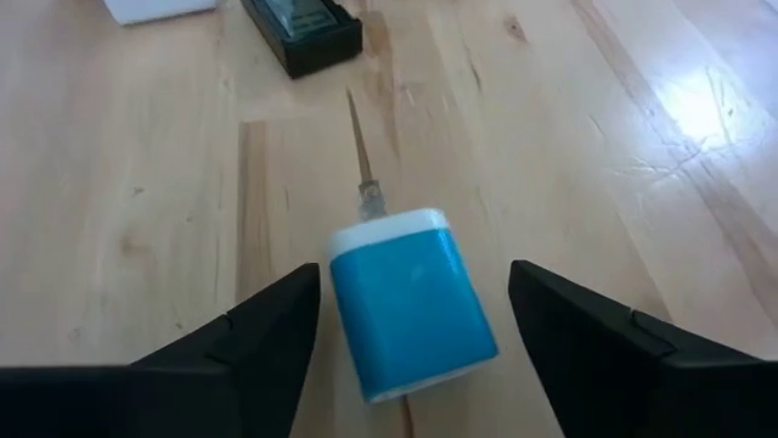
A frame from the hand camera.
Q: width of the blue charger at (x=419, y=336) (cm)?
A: ~3.2 cm
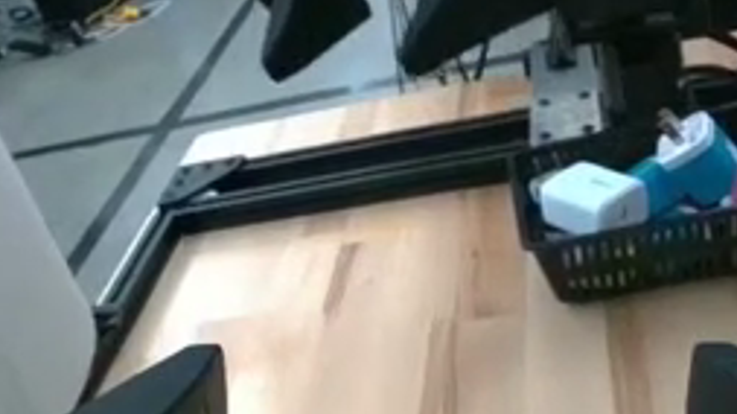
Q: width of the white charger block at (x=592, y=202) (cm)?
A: ~5.6 cm
